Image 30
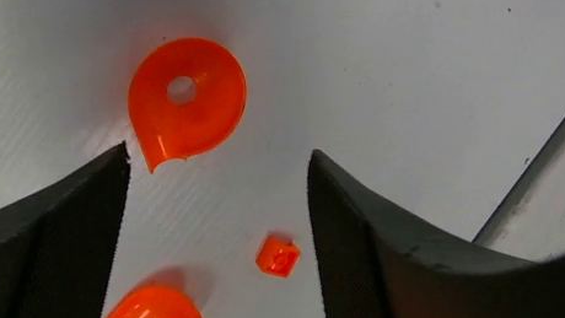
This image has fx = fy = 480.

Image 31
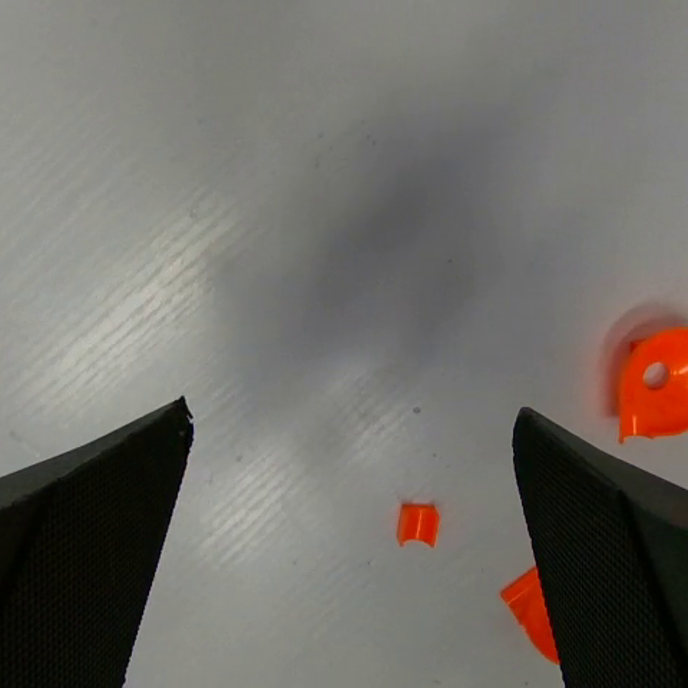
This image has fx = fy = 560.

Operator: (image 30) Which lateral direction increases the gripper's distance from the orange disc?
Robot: Right
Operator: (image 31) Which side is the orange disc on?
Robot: Right
